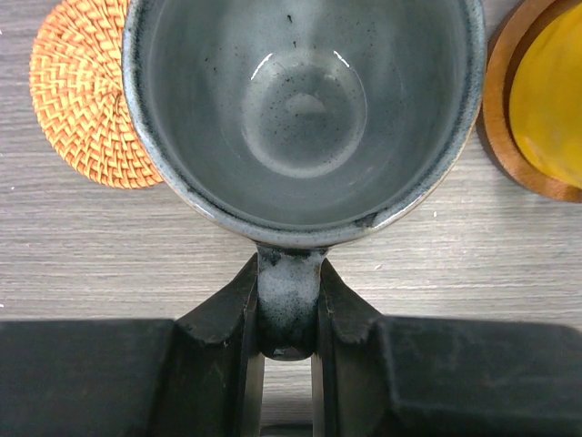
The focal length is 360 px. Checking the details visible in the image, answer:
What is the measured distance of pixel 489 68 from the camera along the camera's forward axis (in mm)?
162

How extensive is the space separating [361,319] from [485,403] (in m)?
0.052

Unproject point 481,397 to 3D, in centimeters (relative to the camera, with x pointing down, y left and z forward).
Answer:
(1.5, -1.6, 3.0)

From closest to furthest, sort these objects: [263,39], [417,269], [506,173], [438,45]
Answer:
[438,45], [263,39], [506,173], [417,269]

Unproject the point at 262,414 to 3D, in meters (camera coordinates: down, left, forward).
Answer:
(0.040, 0.006, 0.073)

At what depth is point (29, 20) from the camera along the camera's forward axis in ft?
0.591

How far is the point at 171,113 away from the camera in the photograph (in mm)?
92

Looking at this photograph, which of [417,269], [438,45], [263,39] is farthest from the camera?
[417,269]

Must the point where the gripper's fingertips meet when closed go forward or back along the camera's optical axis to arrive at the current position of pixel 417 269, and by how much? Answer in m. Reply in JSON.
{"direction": "forward", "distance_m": 0.051}

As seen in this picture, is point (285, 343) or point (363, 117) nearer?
point (285, 343)

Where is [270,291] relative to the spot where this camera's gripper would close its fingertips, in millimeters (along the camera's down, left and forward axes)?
(2, 3, -53)

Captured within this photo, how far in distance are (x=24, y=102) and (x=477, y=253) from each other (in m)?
0.262

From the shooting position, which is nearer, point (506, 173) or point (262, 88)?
point (262, 88)

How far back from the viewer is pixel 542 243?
19.2cm

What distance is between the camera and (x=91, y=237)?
8.22 inches

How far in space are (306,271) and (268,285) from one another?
1.1 cm

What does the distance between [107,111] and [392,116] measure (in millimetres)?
147

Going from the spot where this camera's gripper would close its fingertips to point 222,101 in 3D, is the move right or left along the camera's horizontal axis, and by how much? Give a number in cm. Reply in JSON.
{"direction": "left", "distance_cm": 2.0}

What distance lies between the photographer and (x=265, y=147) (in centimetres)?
12.4

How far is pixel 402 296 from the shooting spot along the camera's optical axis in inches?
8.07

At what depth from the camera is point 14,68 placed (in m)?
0.187

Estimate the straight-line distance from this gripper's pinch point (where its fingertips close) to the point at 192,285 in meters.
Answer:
0.087

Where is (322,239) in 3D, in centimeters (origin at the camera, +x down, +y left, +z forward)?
(0.4, -0.7, 7.8)

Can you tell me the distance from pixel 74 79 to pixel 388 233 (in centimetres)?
18.3

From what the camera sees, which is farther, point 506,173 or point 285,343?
point 506,173

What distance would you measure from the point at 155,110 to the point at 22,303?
8.38 inches

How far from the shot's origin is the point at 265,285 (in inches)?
3.82
